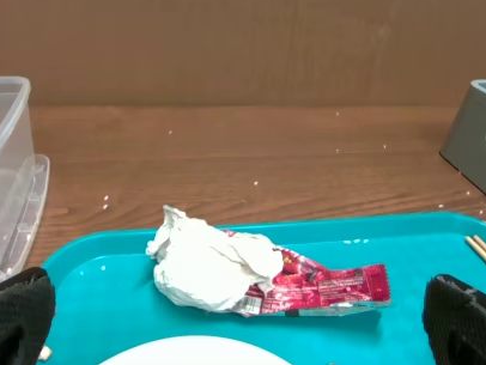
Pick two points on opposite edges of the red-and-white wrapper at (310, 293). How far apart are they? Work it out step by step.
Real span ≈ 4.0 cm
Edge pixels: (310, 260), (310, 315)
Apparent span = 315 − 260 = 55 px
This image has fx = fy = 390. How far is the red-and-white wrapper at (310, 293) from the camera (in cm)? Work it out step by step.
Distance from the camera = focal length × real span / apparent span = 390 × 4.0 / 55 = 28.4 cm
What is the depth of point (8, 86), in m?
0.378
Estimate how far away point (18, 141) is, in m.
0.336
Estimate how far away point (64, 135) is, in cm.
50.5
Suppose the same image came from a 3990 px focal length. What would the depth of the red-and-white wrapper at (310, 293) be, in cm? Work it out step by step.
Distance from the camera = focal length × real span / apparent span = 3990 × 4.0 / 55 = 290.2 cm
